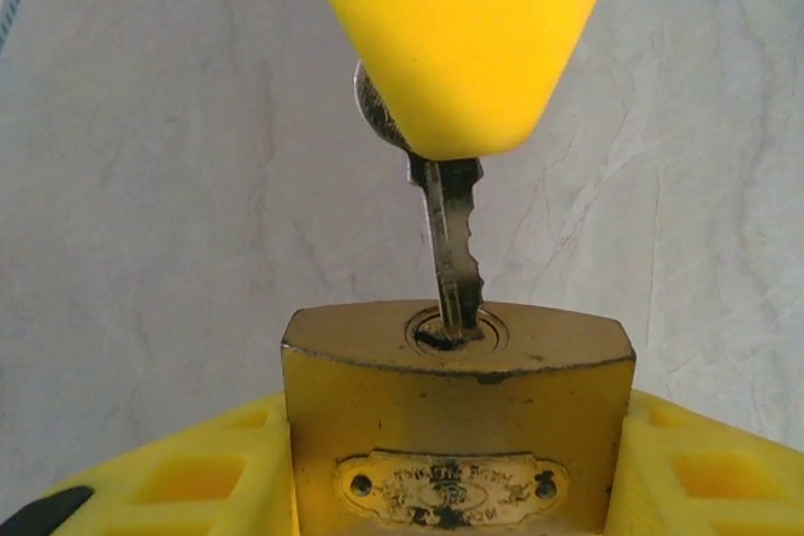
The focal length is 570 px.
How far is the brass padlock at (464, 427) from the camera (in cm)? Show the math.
True size ~ 4.4 cm
Edge pixels: (291, 427), (621, 427)
Size in the image = 621 - 291 = 330 px
Distance from the camera = focal length * true size / size in the image = 570 * 4.4 / 330 = 7.6 cm
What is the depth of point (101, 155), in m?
0.470
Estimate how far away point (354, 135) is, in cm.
40.4
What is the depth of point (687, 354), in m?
0.304
